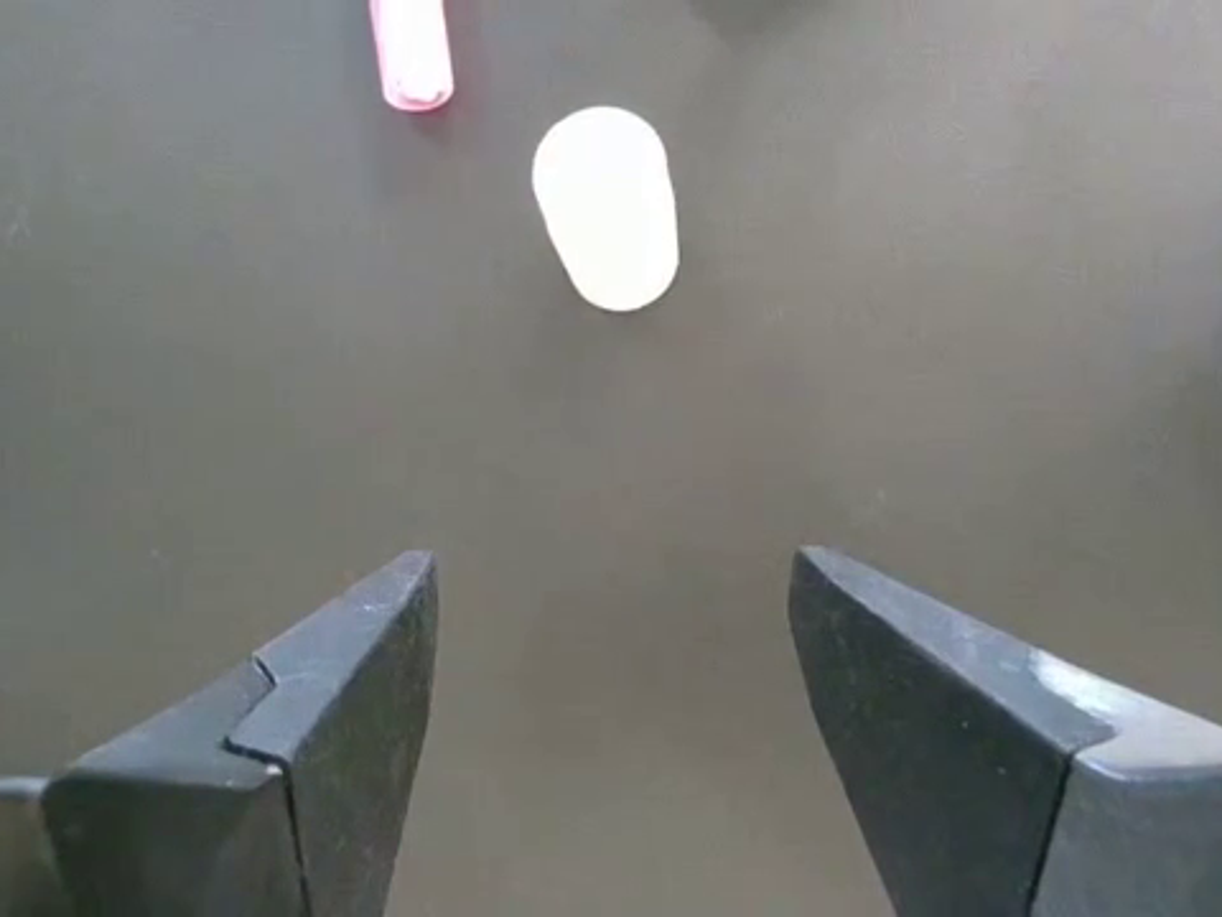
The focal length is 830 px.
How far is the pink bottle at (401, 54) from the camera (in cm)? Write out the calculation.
True span ≈ 2.3 cm
Opposite edges: (377, 58), (448, 49)
Span in pixels = √((448 − 377)² + (58 − 49)²) = 72 px
Distance from the camera = focal length × true span / span in pixels = 830 × 2.3 / 72 = 26.5 cm
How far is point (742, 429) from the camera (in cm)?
23.8
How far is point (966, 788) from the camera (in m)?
0.073
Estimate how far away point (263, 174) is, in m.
0.280
